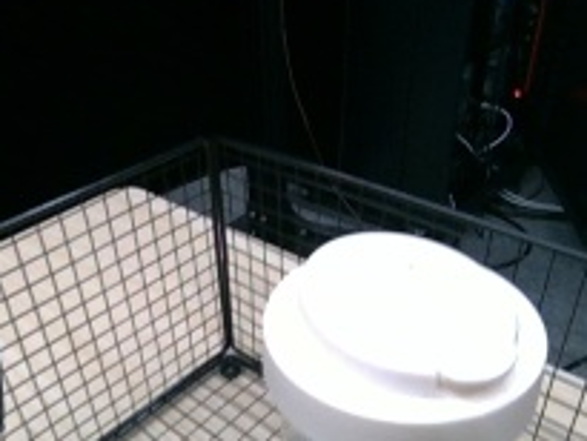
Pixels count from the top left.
| nearest to cam (the spot at pixel [167, 219]|the spot at pixel [574, 1]) | spot at pixel [167, 219] |
| nearest to cam (the spot at pixel [582, 32]|the spot at pixel [239, 382]) | spot at pixel [239, 382] |
| nearest to cam (the spot at pixel [571, 7]|the spot at pixel [127, 416]) | spot at pixel [127, 416] |
| the spot at pixel [187, 342] camera depth (cm) | 44.5 |
| measured distance the spot at pixel [582, 32] to the spot at pixel [239, 382] (cm) | 153.2 |
